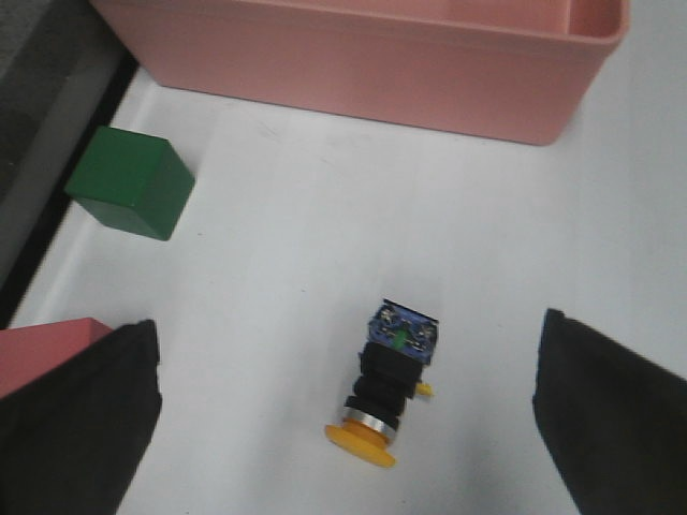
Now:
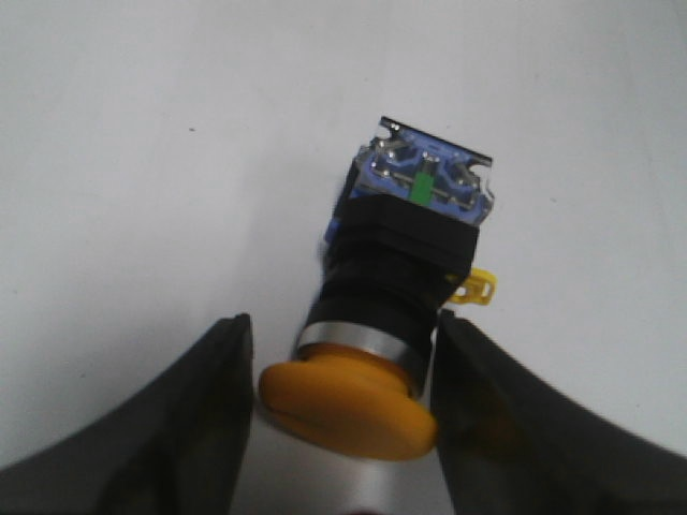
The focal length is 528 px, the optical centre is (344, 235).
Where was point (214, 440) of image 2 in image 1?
on the gripper
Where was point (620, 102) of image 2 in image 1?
[570, 249]
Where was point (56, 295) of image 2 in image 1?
[249, 378]
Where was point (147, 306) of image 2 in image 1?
[285, 384]
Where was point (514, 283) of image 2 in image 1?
[470, 375]
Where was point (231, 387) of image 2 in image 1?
on the gripper
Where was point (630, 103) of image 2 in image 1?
[578, 249]
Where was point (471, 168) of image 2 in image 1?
[427, 327]
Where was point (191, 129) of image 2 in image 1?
[303, 290]
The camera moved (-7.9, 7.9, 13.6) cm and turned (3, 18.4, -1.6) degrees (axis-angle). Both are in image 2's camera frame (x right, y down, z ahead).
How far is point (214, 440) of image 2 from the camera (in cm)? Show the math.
In image 1: it moves with the camera, so can't triangulate
Depth by eye ≈ 8.8 cm
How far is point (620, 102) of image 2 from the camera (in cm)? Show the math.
In image 1: (570, 249)
Lens distortion: small
Without the rotation = (570, 249) rotated by (-3, -18.4, 1.6) degrees = (388, 278)
Parallax in x = 388 − 620 = -232 px
Pixels from centre = 388 − 344 = 44 px
Depth = (focal length × move right − pixels from centre × move ahead) / parallax = (528 × (-7.9) − 44 × 13.6) / (-232) = (-4171.2 − 598.4) / (-232) = -4769.6 / (-232) = 20.6 cm
